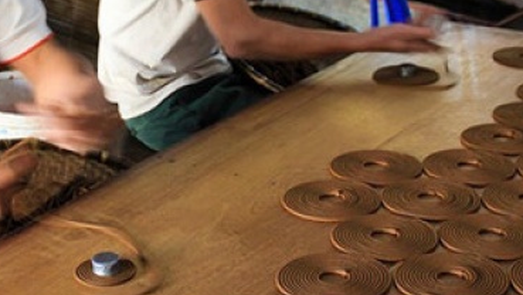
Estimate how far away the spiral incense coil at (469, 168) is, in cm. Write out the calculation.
Edges: (424, 158), (512, 177)
Physical size ≈ 17.0 cm
Apparent size = √((512 - 424)² + (177 - 158)²) = 90 px
Focal length ≈ 1080 px
Distance from the camera = focal length × physical size / apparent size = 1080 × 17.0 / 90 = 204.0 cm
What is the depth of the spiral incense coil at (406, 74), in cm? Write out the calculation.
Edges: (372, 75), (440, 74)
Physical size ≈ 16.0 cm
Apparent size = √((440 - 372)² + (75 - 74)²) = 68 px
Distance from the camera = focal length × physical size / apparent size = 1080 × 16.0 / 68 = 254.1 cm
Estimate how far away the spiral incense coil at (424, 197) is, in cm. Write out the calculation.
Edges: (381, 190), (477, 209)
Physical size ≈ 17.2 cm
Apparent size = √((477 - 381)² + (209 - 190)²) = 98 px
Distance from the camera = focal length × physical size / apparent size = 1080 × 17.2 / 98 = 189.6 cm
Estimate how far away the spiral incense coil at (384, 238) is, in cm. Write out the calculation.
Edges: (334, 226), (435, 248)
Physical size ≈ 17.1 cm
Apparent size = √((435 - 334)² + (248 - 226)²) = 103 px
Distance from the camera = focal length × physical size / apparent size = 1080 × 17.1 / 103 = 179.3 cm
